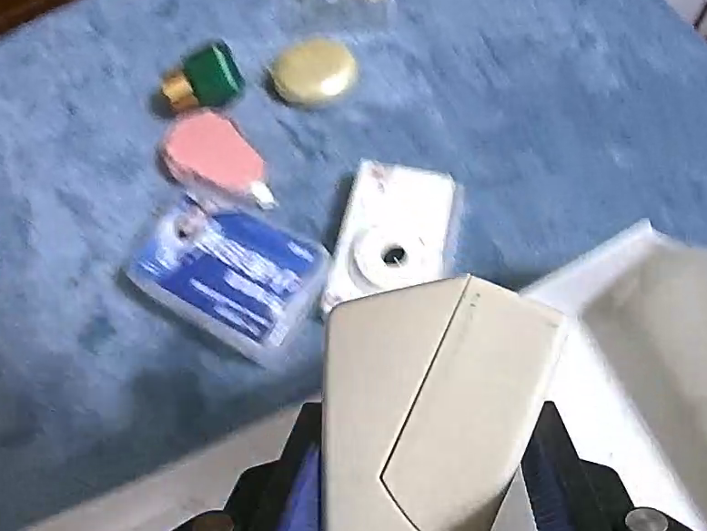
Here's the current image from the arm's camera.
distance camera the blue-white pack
24.5 cm

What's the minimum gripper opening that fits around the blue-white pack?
5.9 cm

